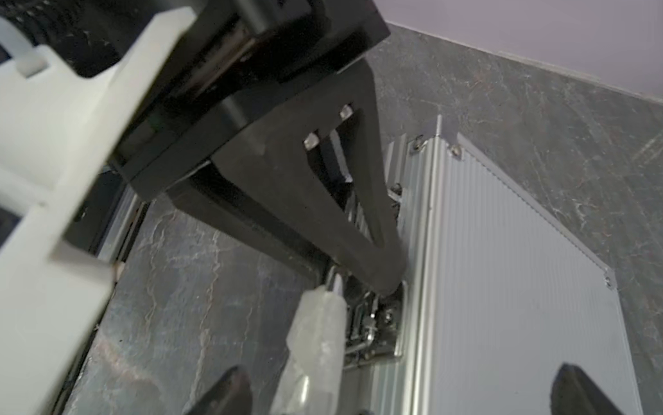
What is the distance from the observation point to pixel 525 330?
19.5cm

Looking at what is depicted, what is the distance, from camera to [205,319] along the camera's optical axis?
12.07 inches

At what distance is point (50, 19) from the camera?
0.116m

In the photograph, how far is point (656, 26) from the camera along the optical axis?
521 mm

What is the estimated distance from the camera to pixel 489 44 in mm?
573

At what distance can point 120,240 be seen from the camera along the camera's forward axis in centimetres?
32.4

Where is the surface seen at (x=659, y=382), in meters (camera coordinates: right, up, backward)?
(0.273, -0.136, -0.339)

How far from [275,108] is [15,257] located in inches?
2.57

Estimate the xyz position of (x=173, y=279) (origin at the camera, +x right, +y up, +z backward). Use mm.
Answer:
(-102, -42, -316)

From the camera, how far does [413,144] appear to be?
0.669 ft

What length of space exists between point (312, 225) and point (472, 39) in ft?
1.738

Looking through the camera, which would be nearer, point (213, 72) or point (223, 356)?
point (213, 72)

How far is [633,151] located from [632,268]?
0.584 feet

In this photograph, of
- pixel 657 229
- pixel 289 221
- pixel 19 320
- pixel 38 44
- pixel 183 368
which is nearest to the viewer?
pixel 19 320

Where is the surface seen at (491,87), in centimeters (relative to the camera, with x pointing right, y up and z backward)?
(19.9, 13.8, -49.6)

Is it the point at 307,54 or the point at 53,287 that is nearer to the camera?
the point at 53,287

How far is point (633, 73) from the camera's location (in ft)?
1.903

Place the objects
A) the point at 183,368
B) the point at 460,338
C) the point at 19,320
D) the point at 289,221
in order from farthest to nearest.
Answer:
the point at 183,368 → the point at 460,338 → the point at 289,221 → the point at 19,320

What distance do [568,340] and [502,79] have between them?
14.69 inches

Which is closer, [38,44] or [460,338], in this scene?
[38,44]

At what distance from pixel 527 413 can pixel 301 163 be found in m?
0.134

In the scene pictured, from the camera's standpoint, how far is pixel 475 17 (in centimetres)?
54.4

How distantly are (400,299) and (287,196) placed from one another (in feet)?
0.205
